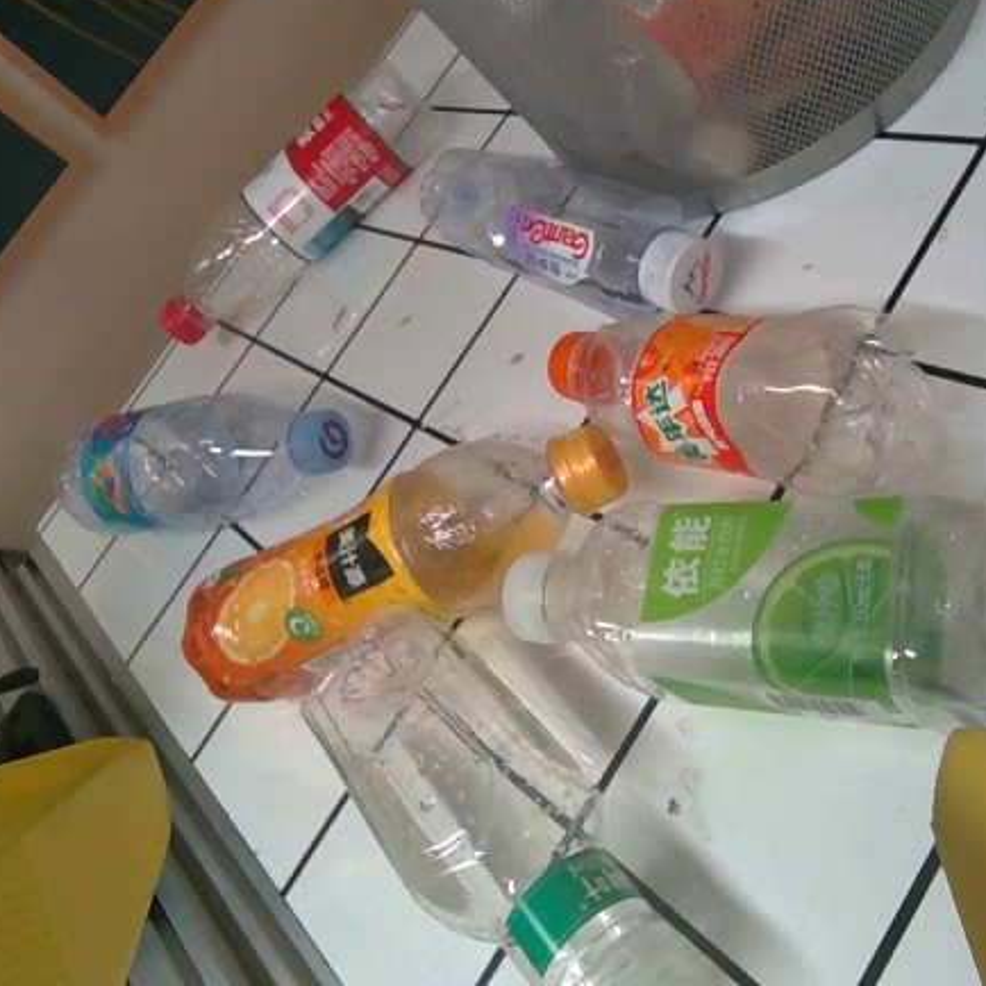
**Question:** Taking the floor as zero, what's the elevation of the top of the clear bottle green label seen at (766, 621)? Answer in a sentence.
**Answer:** The top of the clear bottle green label seen at (766, 621) is 5.7 cm above the floor.

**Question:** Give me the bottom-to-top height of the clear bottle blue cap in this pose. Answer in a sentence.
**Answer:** The clear bottle blue cap rises 4.5 cm from the floor.

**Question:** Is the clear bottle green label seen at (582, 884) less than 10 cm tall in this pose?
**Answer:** yes

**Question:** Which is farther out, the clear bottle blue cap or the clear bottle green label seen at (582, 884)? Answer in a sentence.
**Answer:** For the clear bottle blue cap versus the clear bottle green label seen at (582, 884), the deeper object is the clear bottle blue cap.

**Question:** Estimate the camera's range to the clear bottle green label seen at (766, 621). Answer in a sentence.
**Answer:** Measured from the camera, the clear bottle green label seen at (766, 621) is 24.3 cm away.

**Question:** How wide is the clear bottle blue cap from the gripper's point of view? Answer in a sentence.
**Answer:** To grasp the clear bottle blue cap, the gripper must open about 3.3 cm.

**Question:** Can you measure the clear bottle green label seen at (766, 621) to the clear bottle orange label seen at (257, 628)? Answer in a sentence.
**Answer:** Between the clear bottle green label seen at (766, 621) and the clear bottle orange label seen at (257, 628), the distance is 21.6 cm.

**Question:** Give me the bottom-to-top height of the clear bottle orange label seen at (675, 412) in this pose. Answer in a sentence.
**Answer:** The clear bottle orange label seen at (675, 412) rises 5.9 cm from the floor.

